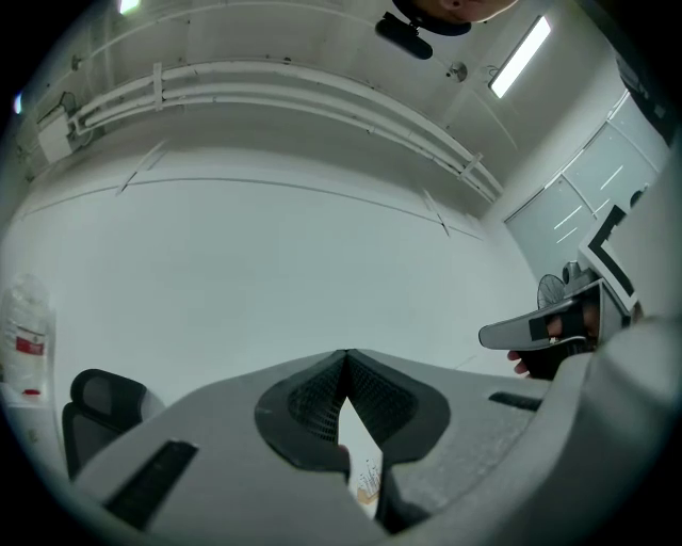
[request] Estimate depth: pixel (408,166). Use metres. Round it. Just the number.
[reply] 1.9
[request] how far away is pixel (396,284) from the camera in this shot
Use metres. Round it. Just the number.
[reply] 0.8
[request] Checking: how far is pixel (434,167) from my camera right now in metres? Round it. Just the number.
[reply] 1.9
[request] Estimate depth: pixel (404,210). Use metres. Round it. Just the number.
[reply] 1.2
[request] What distance is pixel (359,143) from the camera at in metres? Round it. Just the number.
[reply] 1.7
[request] For pixel (361,220) and pixel (471,268), whose distance to the camera is larger?
[reply] pixel (471,268)
[request] Distance, pixel (471,268) to pixel (434,167) in metres? Round it. Just the number.
[reply] 1.7
